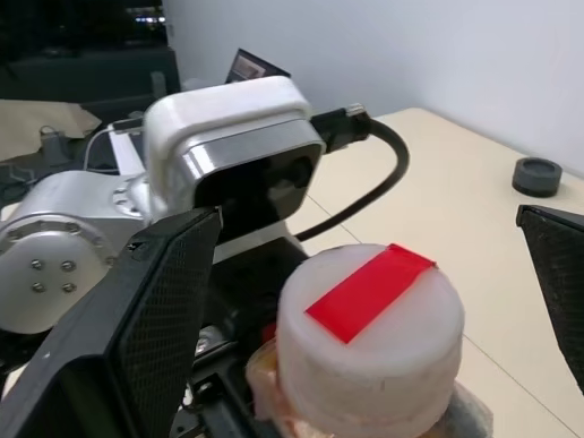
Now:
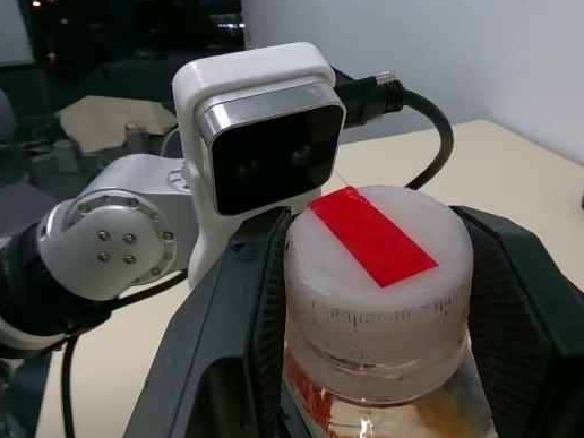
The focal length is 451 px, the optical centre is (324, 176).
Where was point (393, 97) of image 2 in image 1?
moved
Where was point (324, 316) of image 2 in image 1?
moved
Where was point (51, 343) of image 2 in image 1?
out of view
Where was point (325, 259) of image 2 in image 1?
moved
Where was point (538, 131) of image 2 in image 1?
[467, 117]
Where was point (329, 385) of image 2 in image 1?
moved
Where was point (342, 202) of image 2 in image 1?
moved
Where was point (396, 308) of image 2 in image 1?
moved
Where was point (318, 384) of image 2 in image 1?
moved
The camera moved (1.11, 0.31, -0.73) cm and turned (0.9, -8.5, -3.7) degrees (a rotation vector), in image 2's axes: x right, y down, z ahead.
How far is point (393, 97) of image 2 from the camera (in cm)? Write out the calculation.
In image 1: it moved, so can't triangulate
Depth by eye ≈ 15.1 cm
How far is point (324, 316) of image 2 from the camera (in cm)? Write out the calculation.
In image 1: it moved, so can't triangulate
Depth by eye ≈ 8.2 cm
